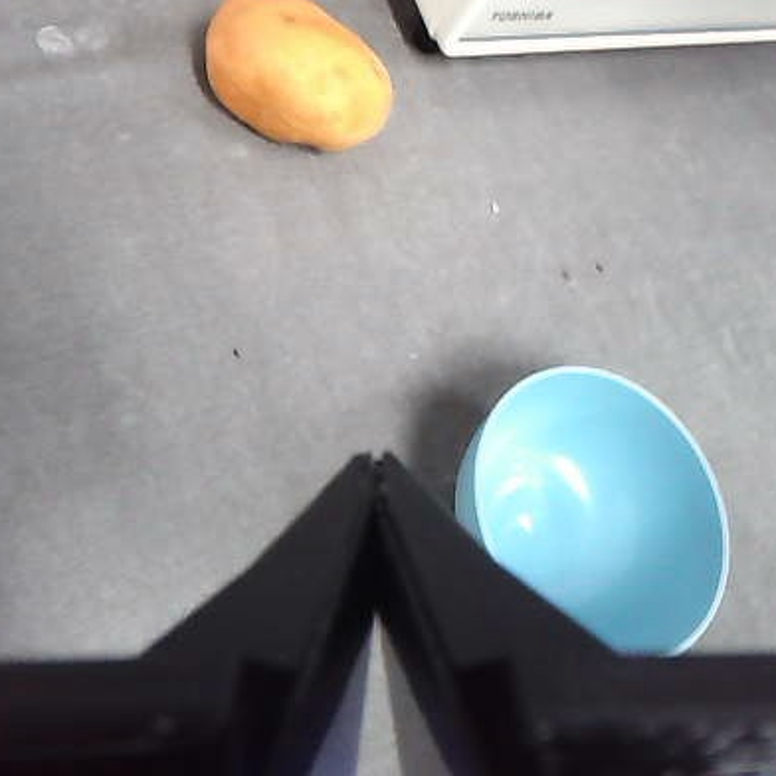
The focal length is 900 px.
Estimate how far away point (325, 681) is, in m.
0.086
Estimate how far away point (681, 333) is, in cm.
49.6
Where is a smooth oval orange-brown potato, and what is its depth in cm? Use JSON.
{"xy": [286, 64], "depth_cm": 40.9}
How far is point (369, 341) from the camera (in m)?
0.419
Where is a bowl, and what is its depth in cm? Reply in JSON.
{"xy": [584, 487], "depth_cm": 41.6}
